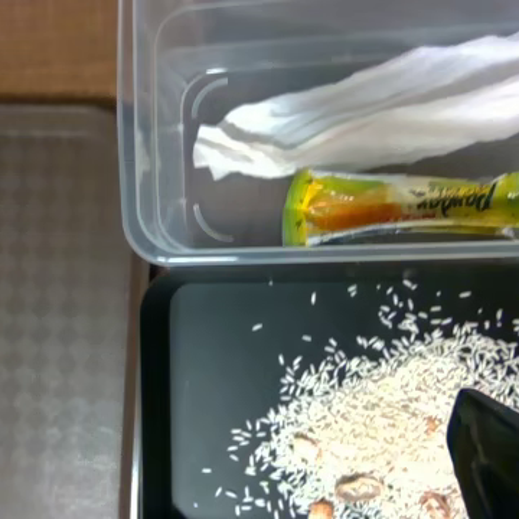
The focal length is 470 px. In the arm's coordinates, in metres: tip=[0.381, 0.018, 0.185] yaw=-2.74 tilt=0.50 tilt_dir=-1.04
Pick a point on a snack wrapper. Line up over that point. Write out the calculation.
Snack wrapper: at (346, 206)
Spot straight below the gripper: (235, 335)
Gap right in the picture ≈ 0.063 m
Gap up in the picture ≈ 0.073 m
Picture right, in the arm's axes = (cos(yaw), sin(yaw)) = (cos(-2.74), sin(-2.74)) = (-0.920, -0.391)
Picture up, in the arm's axes = (-sin(yaw), cos(yaw)) = (0.391, -0.920)
Move = gap right · picture right + gap up · picture up = 0.063 · (-0.920, -0.391) + 0.073 · (0.391, -0.920) = (-0.029, -0.092) m
New position = tip + move = (0.381, 0.018) + (-0.029, -0.092) = (0.352, -0.074) m
Distance to move = √((-0.029)² + (-0.092)²) = 0.096 m
Lined up before moving (within 0.02 m)? 0.096 ≥ 0.02, so no
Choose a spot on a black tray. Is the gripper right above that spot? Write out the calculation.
Black tray: at (211, 369)
Spot straight below the gripper: (235, 335)
Gap right in the picture ≈ -0.016 m
Gap up in the picture ≈ -0.022 m
Picture right, in the arm's axes = (cos(yaw), sin(yaw)) = (cos(-2.74), sin(-2.74)) = (-0.920, -0.391)
Picture up, in the arm's axes = (-sin(yaw), cos(yaw)) = (0.391, -0.920)
Move = gap right · picture right + gap up · picture up = -0.016 · (-0.920, -0.391) + (-0.022) · (0.391, -0.920) = (0.006, 0.026) m
New position = tip + move = (0.381, 0.018) + (0.006, 0.026) = (0.387, 0.044) m
Distance to move = √(0.006² + 0.026²) = 0.027 m
Lined up (within 0.02 m)? 0.027 ≥ 0.02, so no
